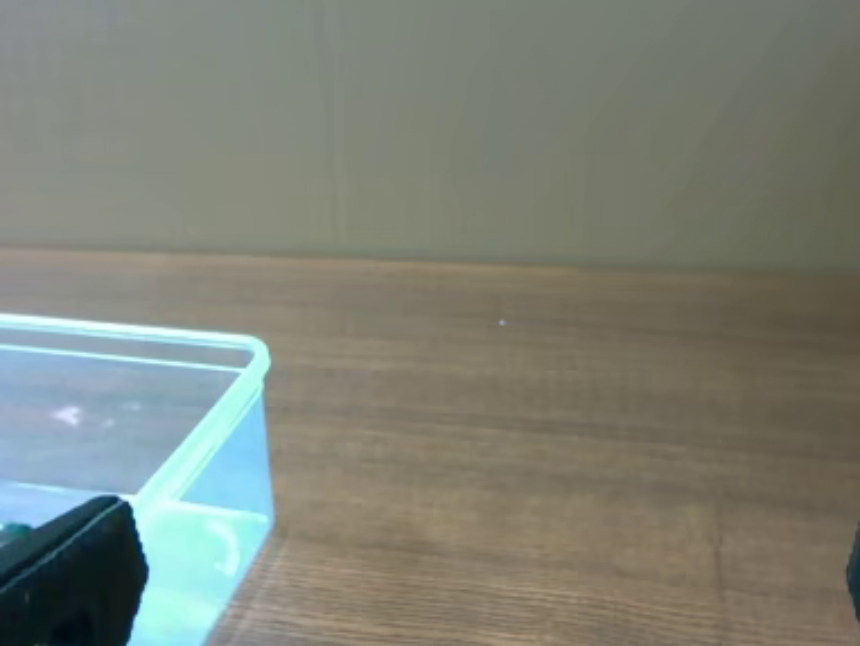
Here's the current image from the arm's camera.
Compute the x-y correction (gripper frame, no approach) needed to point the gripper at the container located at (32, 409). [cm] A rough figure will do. The gripper should go 24 cm to the left and 15 cm down.
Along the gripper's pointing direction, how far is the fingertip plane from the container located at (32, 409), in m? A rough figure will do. It's 0.23 m.
